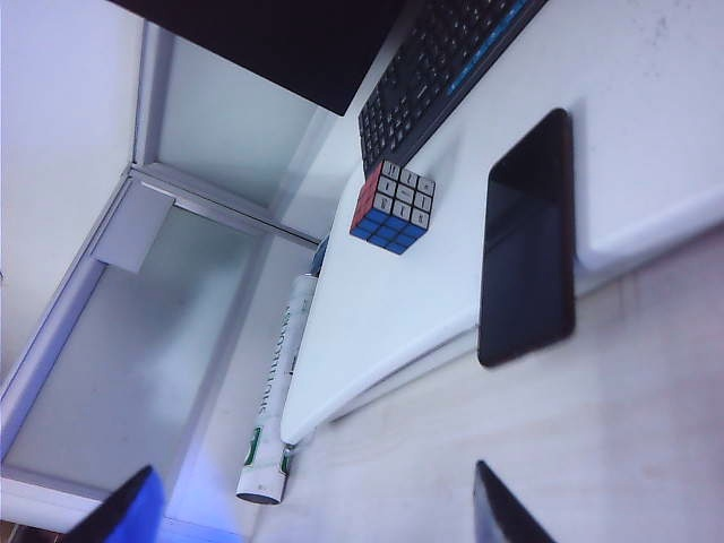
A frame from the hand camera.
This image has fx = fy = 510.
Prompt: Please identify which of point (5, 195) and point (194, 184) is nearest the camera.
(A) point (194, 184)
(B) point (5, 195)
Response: (A)

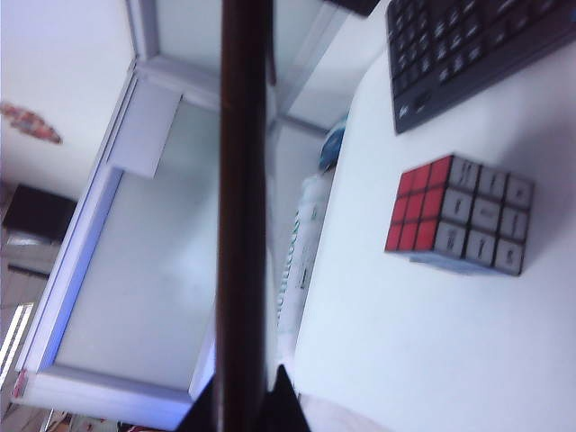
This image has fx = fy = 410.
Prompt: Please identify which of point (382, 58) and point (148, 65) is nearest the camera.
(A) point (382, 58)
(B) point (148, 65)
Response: (A)

